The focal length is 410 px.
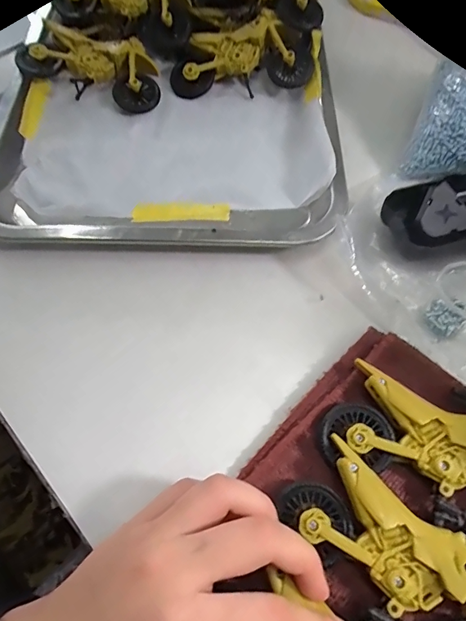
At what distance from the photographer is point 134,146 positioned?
1.069 ft

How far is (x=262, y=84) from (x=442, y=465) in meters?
0.334

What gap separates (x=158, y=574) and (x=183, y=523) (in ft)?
0.068

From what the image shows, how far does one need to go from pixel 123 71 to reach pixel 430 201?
27.3 centimetres

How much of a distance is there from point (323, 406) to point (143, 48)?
34.2cm

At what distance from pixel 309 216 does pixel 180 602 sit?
242 millimetres

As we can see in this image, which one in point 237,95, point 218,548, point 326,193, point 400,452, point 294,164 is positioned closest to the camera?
point 218,548

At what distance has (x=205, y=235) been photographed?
26.8 cm

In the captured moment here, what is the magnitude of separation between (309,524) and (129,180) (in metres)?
0.260

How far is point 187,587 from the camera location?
0.152m

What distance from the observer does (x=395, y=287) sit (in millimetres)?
269

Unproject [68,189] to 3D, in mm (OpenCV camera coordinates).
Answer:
(-123, -90, 303)

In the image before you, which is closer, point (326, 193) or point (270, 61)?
point (326, 193)

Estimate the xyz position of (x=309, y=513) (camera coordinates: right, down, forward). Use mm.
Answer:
(36, 96, 191)

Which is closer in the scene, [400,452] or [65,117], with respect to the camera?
[400,452]

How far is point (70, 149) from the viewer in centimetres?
31.5

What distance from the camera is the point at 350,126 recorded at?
1.067 feet

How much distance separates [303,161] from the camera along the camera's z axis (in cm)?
31.9

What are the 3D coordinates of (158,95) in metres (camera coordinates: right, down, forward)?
(-0.064, -0.185, 0.350)

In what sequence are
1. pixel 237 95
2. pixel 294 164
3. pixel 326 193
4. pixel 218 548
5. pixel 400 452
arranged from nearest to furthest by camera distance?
pixel 218 548 < pixel 400 452 < pixel 326 193 < pixel 294 164 < pixel 237 95

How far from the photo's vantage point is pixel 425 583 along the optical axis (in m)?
0.180

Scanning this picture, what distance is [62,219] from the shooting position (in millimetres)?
277

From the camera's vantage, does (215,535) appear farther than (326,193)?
No
